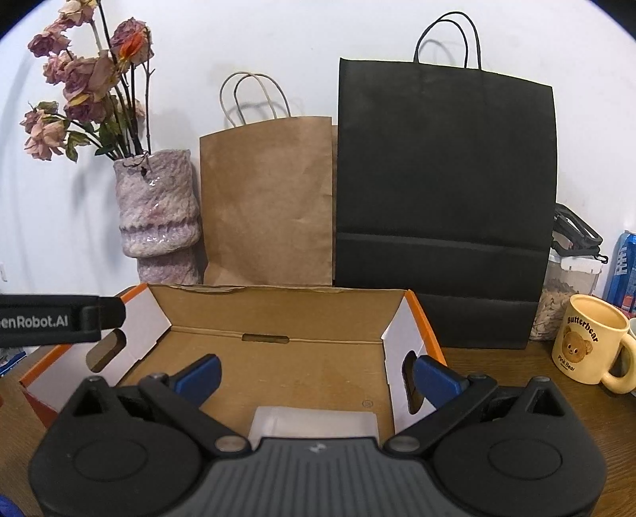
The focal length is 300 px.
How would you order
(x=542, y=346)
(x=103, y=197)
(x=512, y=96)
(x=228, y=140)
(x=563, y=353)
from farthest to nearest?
(x=103, y=197) → (x=228, y=140) → (x=542, y=346) → (x=563, y=353) → (x=512, y=96)

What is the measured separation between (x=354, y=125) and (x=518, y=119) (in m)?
0.182

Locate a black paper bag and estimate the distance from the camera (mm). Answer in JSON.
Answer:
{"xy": [445, 199], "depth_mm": 277}

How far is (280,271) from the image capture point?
14.95 inches

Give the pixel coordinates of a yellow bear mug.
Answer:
(588, 342)

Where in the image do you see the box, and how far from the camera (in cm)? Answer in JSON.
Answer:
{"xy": [278, 314], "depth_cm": 33.6}

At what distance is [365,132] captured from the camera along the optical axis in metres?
0.272

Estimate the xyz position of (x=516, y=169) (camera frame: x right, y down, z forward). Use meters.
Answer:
(0.208, -0.124, 0.243)

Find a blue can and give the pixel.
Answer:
(624,271)

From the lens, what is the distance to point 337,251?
1.051 feet

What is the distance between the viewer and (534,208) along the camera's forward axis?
250 mm

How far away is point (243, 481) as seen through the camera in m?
0.043

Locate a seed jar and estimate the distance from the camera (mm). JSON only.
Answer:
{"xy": [565, 294], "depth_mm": 283}

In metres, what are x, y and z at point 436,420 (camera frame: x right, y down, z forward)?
(0.029, 0.033, 0.065)

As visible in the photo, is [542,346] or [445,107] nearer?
[445,107]

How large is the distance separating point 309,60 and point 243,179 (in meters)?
0.205

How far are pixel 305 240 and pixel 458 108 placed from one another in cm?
24.0

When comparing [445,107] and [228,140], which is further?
[228,140]

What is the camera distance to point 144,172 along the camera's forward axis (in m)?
0.319

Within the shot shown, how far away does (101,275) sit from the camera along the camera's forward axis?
1.895 ft

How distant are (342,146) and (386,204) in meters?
0.077

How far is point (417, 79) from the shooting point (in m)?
0.240
